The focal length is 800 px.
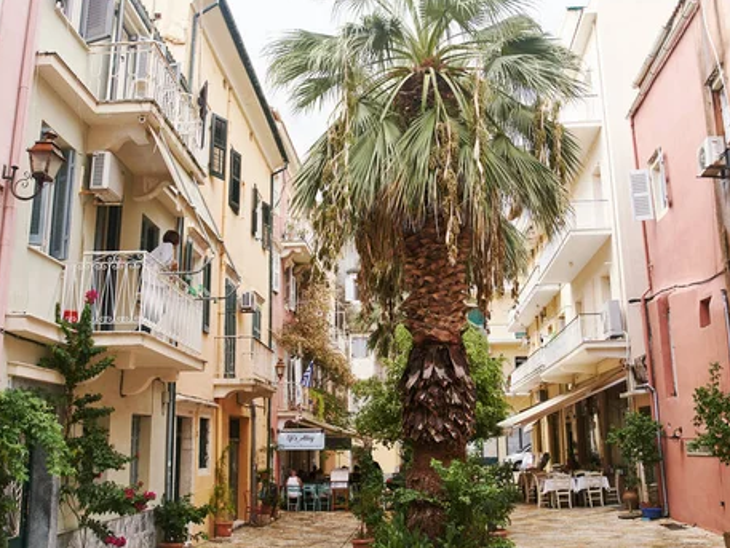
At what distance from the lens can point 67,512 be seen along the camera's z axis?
1004 cm

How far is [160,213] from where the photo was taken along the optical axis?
13489 millimetres

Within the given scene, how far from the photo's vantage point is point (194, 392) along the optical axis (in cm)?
1586

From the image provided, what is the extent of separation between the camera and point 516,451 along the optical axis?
4423 cm

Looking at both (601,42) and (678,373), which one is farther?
(601,42)

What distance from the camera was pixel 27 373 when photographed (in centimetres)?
881

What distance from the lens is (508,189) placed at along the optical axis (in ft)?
36.2

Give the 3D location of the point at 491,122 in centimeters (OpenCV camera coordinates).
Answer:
(192, -231, 1207)

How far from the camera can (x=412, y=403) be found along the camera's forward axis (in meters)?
10.6

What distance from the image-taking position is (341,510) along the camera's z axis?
25621 mm

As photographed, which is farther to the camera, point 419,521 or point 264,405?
point 264,405

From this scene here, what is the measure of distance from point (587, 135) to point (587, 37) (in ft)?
9.65

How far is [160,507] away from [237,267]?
7431mm

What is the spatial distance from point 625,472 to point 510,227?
10.4m

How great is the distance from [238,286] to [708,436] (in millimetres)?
11471

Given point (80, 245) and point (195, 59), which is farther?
point (195, 59)

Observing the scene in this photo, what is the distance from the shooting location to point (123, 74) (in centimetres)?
1094

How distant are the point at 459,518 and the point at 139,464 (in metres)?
5.64

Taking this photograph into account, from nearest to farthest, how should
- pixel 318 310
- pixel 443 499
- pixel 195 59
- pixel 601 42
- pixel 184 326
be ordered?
pixel 443 499 < pixel 184 326 < pixel 195 59 < pixel 601 42 < pixel 318 310

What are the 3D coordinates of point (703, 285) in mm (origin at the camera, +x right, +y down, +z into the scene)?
(6336, 209, 14818)

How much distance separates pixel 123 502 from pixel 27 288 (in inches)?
108

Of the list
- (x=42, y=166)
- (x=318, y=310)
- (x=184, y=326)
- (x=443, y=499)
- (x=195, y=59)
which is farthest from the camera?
(x=318, y=310)

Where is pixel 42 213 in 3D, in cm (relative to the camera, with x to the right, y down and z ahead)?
(-386, -73, 963)
